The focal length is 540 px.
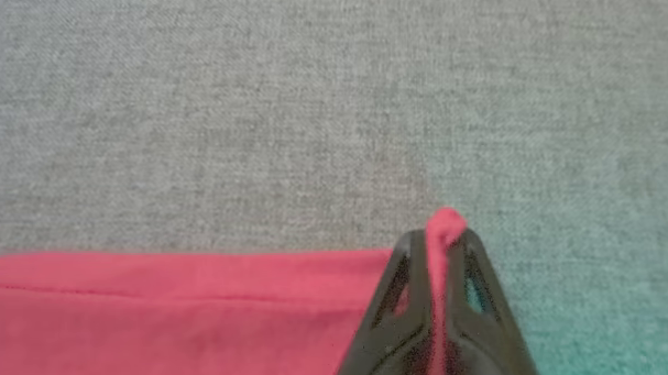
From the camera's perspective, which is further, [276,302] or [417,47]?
[417,47]

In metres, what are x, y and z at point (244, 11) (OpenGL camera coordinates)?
(-0.022, 0.045, -0.143)

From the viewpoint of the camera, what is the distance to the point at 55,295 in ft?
0.346

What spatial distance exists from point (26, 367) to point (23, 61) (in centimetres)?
8.0

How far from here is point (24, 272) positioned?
109 millimetres

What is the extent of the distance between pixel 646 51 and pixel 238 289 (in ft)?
0.338

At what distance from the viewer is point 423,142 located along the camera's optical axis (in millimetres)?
116

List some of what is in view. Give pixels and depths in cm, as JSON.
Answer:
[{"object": "red hem", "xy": [55, 353], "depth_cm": 10.1}]

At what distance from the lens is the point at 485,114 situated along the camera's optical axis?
0.381 feet

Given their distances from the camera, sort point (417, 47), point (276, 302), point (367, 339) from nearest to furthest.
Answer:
point (367, 339), point (276, 302), point (417, 47)

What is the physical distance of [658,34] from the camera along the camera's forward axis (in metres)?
0.119

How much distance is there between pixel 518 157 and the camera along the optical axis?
0.362ft

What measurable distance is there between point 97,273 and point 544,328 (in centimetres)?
8.1

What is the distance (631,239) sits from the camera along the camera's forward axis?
0.325 feet

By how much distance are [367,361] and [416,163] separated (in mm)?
51

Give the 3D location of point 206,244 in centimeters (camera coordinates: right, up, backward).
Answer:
(-2.4, -1.1, -11.4)

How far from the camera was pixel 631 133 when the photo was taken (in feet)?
0.355
